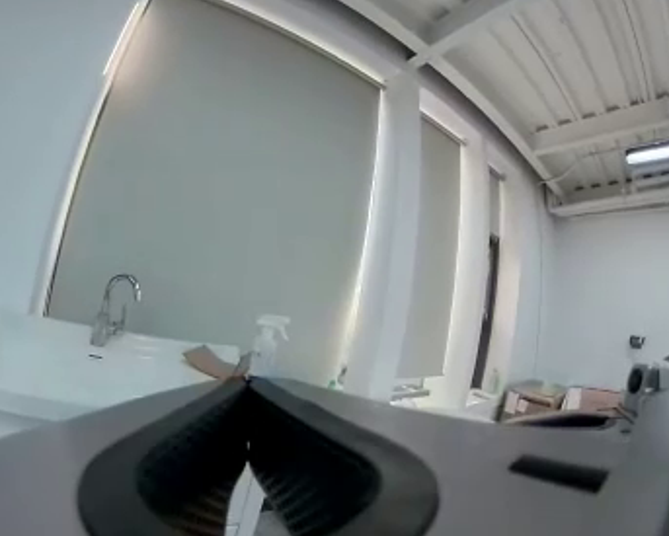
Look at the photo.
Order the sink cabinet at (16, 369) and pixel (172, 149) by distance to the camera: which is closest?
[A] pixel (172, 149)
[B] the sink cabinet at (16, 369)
[B]
